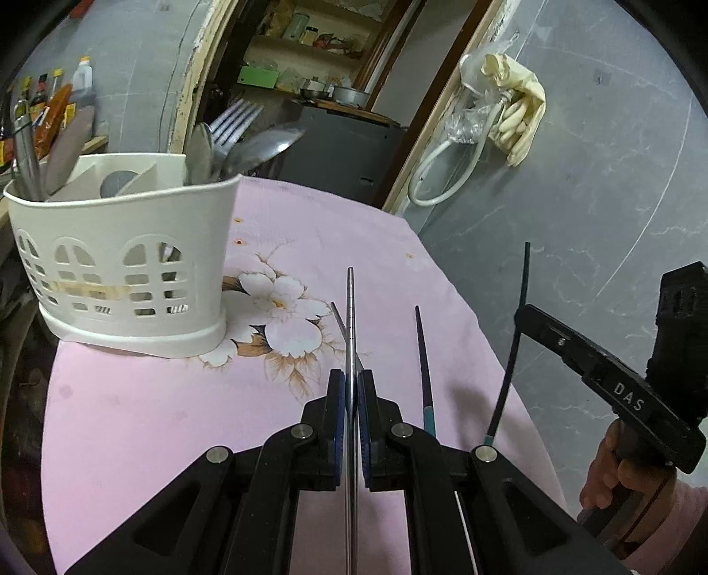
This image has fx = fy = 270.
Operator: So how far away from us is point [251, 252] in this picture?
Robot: 27.8 cm or so.
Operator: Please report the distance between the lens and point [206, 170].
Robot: Point [206, 170] sits about 11.9 cm away.
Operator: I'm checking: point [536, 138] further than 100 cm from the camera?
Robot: no
